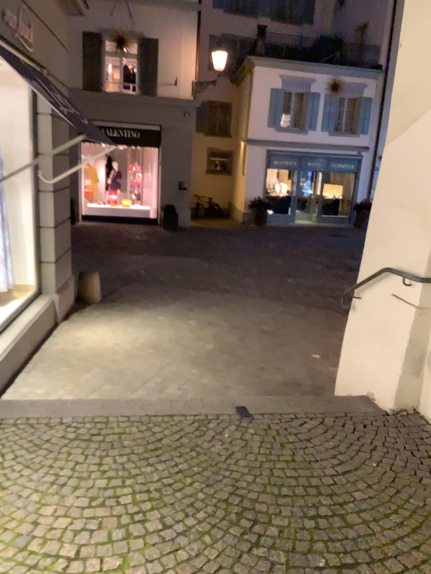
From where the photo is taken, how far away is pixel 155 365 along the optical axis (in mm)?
4598

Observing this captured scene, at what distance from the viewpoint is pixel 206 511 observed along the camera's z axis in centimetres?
198

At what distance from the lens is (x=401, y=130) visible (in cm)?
327

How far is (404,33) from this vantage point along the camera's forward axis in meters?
3.27

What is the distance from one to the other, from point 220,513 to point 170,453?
1.77ft

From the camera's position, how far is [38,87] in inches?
127

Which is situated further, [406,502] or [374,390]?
[374,390]

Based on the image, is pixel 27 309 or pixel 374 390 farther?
pixel 27 309

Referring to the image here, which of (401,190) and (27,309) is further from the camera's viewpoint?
(27,309)

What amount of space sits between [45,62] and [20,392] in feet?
10.2

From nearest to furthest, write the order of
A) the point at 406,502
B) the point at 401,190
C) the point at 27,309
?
the point at 406,502 < the point at 401,190 < the point at 27,309

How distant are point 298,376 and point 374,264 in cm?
157

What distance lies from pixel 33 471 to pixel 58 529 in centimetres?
44

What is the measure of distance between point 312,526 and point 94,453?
1.10 metres

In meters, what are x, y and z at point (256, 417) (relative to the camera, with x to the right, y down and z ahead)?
(0.25, 0.82, 2.90)

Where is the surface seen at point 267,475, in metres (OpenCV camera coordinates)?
(0.25, 0.92, 2.27)

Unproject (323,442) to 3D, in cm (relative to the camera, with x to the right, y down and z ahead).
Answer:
(59, 88, 262)

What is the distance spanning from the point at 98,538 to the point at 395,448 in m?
1.60

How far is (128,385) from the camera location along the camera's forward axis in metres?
4.13

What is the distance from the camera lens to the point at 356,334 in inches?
145

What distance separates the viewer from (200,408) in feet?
9.78

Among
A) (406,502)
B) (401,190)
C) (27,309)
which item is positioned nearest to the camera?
(406,502)

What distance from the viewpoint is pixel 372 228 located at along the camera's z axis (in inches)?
134
